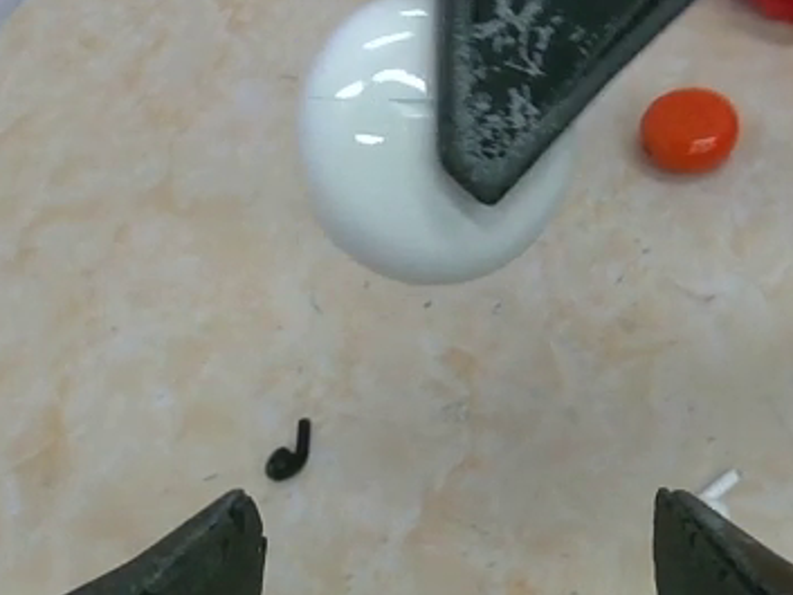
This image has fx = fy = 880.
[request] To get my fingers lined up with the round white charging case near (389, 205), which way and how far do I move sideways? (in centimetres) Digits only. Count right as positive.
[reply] -1.2
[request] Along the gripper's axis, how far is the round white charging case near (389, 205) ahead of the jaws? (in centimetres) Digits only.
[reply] 3.3
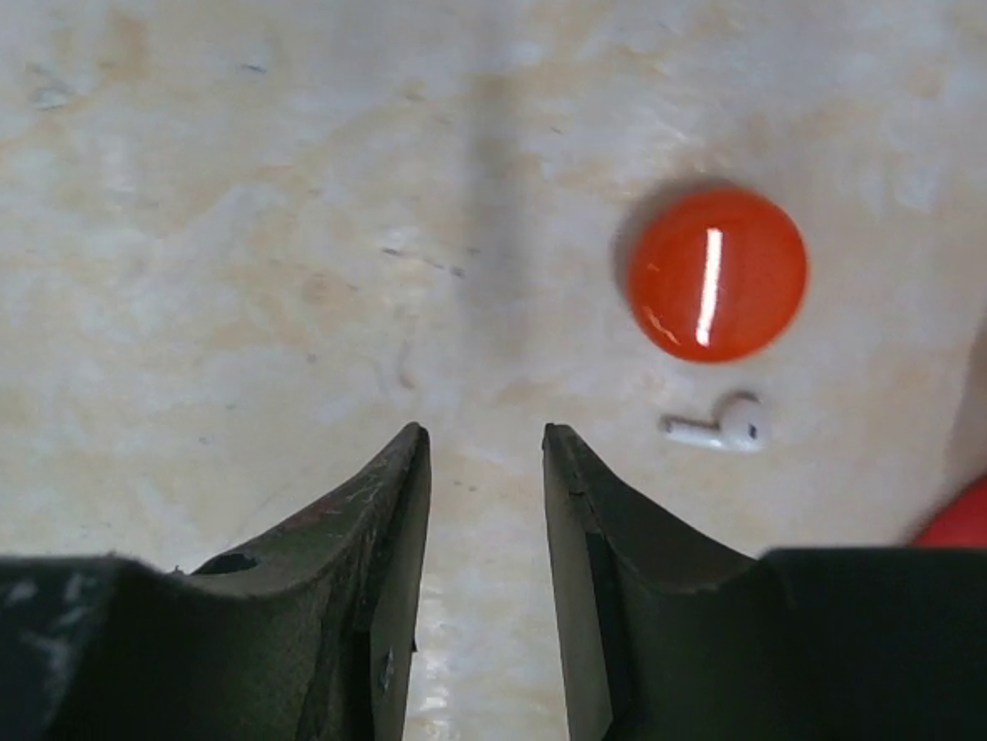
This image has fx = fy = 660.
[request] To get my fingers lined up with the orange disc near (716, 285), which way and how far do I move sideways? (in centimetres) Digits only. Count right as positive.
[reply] 5.9
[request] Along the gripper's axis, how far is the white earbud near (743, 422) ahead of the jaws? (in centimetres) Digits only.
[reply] 3.6
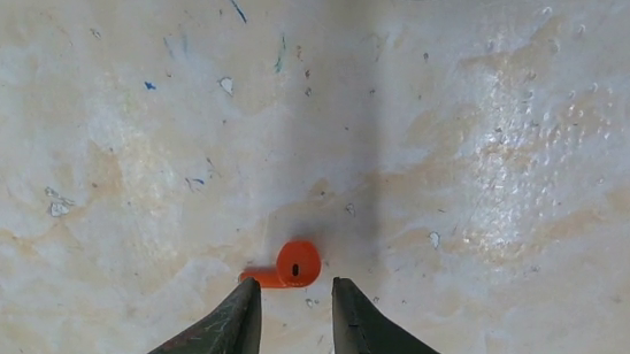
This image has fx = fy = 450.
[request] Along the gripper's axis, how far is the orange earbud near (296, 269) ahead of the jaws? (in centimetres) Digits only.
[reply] 0.9
